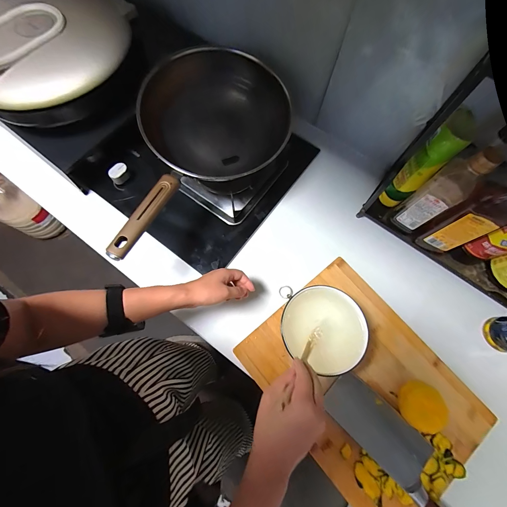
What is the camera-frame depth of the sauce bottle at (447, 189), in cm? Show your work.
Opposite edges: (400, 228), (499, 146)
True span across the line of sight ≈ 24.0 cm
Span in the image = √((499 - 400)² + (228 - 146)²) = 129 px
Focal length ≈ 260 px
Distance = focal length × true span / span in the image = 260 × 24.0 / 129 = 48.4 cm
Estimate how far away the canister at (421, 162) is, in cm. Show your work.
Opposite edges: (473, 114), (382, 205)
True span across the line of sight ≈ 25.2 cm
Span in the image = √((473 - 382)² + (205 - 114)²) = 129 px
Distance = focal length × true span / span in the image = 260 × 25.2 / 129 = 50.8 cm
